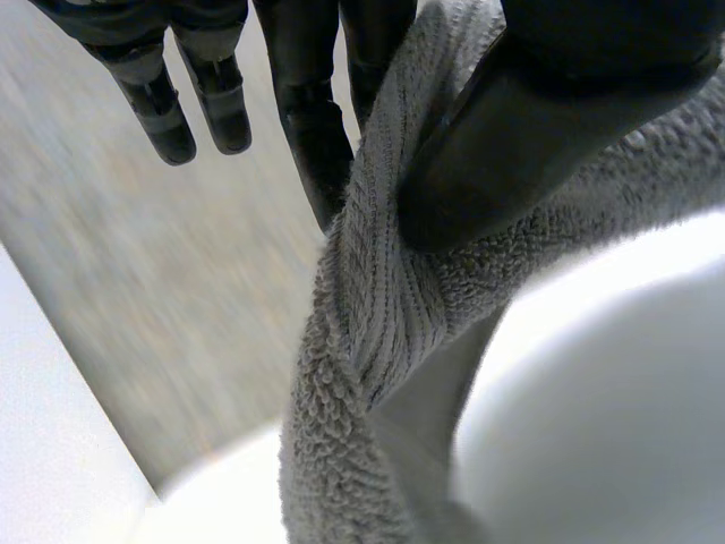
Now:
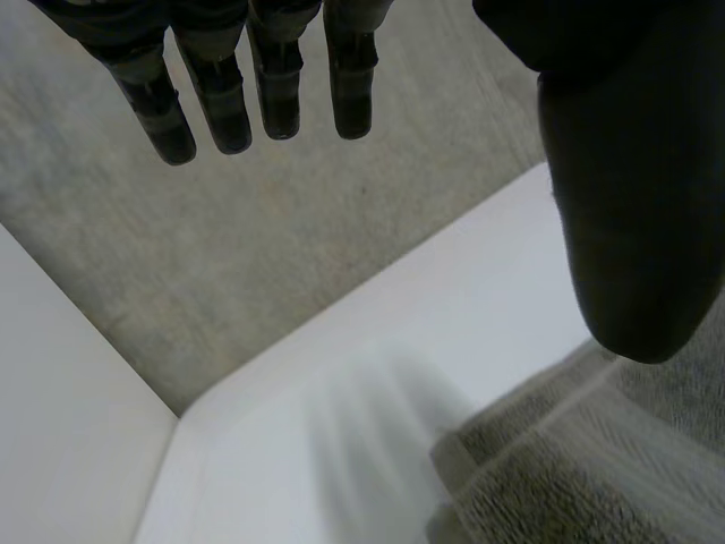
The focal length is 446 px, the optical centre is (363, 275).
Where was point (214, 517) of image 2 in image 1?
out of view
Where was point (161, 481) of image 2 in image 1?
out of view
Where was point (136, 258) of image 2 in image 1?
[148, 353]
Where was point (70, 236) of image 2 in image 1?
[98, 328]
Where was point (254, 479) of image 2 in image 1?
out of view
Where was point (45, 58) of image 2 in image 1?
[109, 189]
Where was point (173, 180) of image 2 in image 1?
[192, 292]
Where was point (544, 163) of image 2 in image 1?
[506, 308]
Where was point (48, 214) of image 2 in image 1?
[83, 309]
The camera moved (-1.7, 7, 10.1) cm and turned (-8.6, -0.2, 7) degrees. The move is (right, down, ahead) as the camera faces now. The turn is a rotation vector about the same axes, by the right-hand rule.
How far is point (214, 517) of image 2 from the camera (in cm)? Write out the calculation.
Same point in image 1: out of view, so can't triangulate
Depth: about 32.3 cm
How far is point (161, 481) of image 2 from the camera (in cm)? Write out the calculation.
Same point in image 1: out of view, so can't triangulate
Depth: about 42.6 cm
